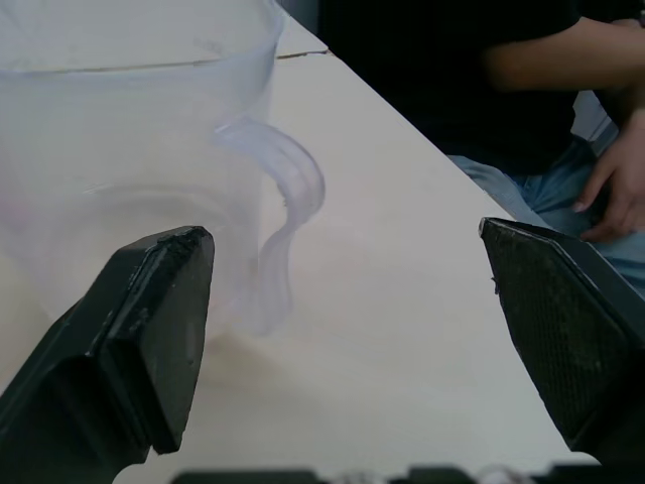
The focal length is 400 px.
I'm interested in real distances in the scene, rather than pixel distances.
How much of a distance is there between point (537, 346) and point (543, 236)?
0.022 m

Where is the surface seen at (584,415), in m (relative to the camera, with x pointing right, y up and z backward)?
(0.042, -0.029, -0.064)

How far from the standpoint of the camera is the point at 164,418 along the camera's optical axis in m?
0.064

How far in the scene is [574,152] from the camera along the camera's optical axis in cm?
81.5

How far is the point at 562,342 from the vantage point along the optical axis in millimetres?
68

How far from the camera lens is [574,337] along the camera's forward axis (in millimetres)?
65

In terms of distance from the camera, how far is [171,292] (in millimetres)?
69

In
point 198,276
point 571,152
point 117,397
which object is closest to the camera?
point 117,397

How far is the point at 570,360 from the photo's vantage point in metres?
0.066

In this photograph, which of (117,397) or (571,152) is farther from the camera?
(571,152)

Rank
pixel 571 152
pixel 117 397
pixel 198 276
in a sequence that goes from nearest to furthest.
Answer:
pixel 117 397 → pixel 198 276 → pixel 571 152

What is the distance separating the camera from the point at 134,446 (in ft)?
0.210

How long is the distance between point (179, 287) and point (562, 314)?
0.068 meters

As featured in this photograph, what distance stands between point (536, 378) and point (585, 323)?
0.019m

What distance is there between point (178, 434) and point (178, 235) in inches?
1.49

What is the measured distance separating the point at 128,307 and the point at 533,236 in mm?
76

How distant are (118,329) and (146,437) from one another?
2.0 cm

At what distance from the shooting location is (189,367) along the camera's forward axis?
0.243 feet

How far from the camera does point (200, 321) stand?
0.271 ft

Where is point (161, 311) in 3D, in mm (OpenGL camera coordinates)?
(-27, -12, -64)

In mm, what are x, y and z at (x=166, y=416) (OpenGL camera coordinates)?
(-26, -29, -65)
